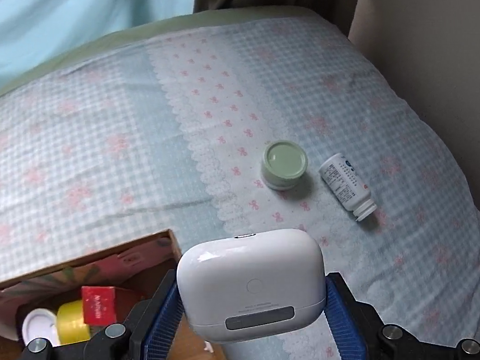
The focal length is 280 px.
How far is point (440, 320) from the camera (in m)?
0.373
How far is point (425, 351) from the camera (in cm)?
6.6
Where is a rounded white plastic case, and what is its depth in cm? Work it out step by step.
Position in the image: (253, 285)
Edge pixels: (181, 299), (324, 273)
Span in the image = sqrt((324 - 181)**2 + (299 - 273)**2) = 145 px
Physical span ~ 5.5 cm
Depth = focal length * physical span / span in the image = 280 * 5.5 / 145 = 10.6 cm
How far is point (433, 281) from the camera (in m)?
0.401
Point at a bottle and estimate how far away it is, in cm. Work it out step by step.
Position in the image: (345, 184)
Edge pixels: (327, 159), (369, 214)
Span in the image = sqrt((369 - 327)**2 + (214 - 159)**2) = 69 px
Physical span ~ 10.6 cm
Depth = focal length * physical span / span in the image = 280 * 10.6 / 69 = 43.0 cm
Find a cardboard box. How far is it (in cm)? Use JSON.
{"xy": [136, 265], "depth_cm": 33.0}
